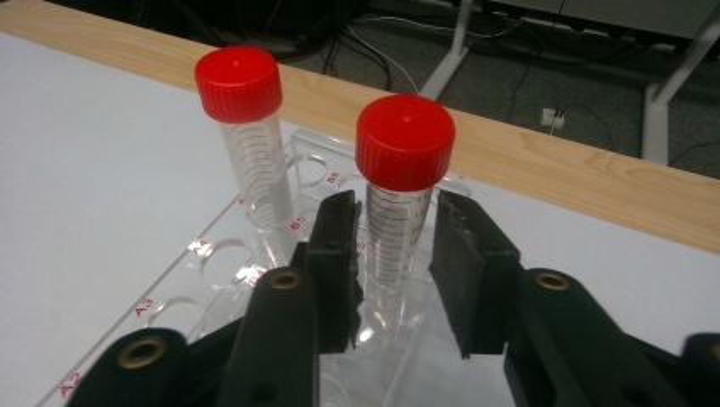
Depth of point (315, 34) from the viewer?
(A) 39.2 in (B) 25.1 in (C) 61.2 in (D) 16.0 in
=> C
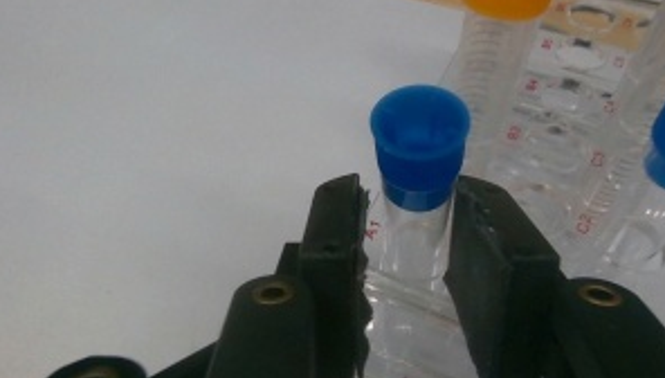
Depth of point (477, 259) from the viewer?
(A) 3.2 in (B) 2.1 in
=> A
